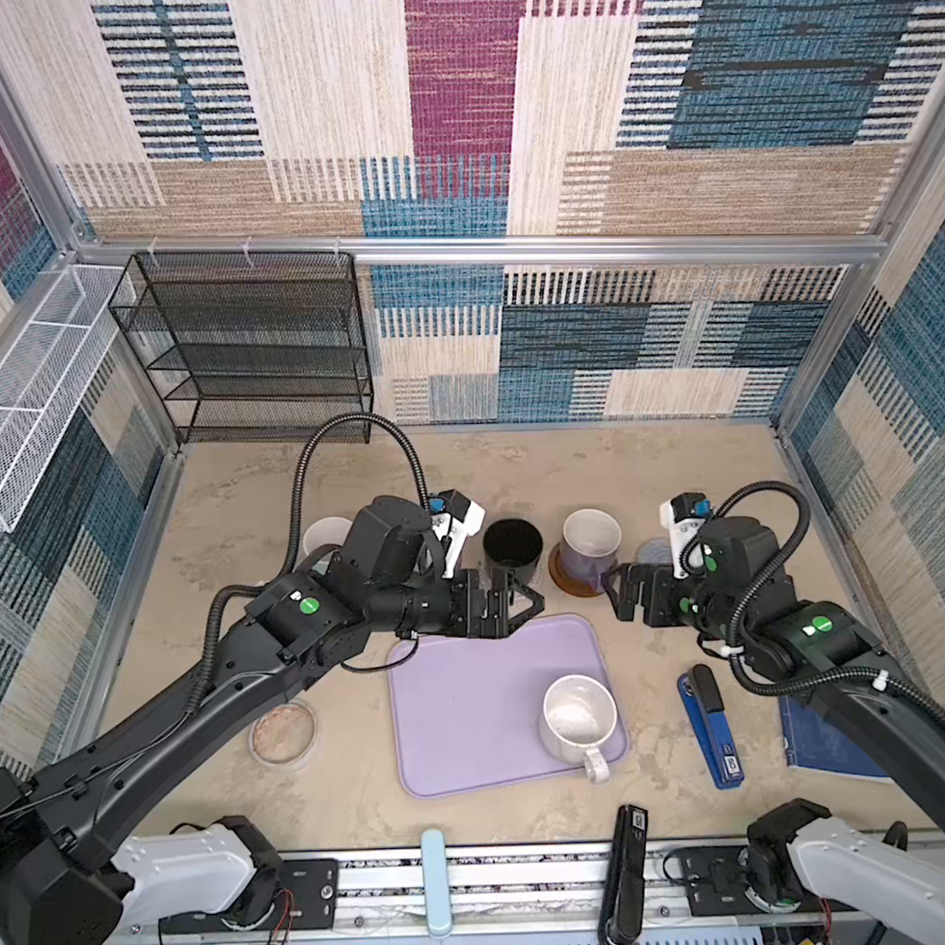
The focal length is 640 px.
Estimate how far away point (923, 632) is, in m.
0.924
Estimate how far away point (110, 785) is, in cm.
41.6
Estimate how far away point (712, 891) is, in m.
0.740
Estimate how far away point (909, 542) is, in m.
0.938
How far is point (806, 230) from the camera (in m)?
0.968
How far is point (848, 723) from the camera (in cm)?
51.1
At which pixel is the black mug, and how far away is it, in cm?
(506, 536), 94.2 cm
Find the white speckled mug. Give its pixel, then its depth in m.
(579, 711), 0.866 m
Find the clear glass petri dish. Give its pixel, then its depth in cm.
(285, 740), 86.4 cm
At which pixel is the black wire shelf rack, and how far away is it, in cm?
(239, 346), 111.4 cm
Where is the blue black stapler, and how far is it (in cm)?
(704, 704), 84.8 cm
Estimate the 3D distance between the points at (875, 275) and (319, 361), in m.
0.910
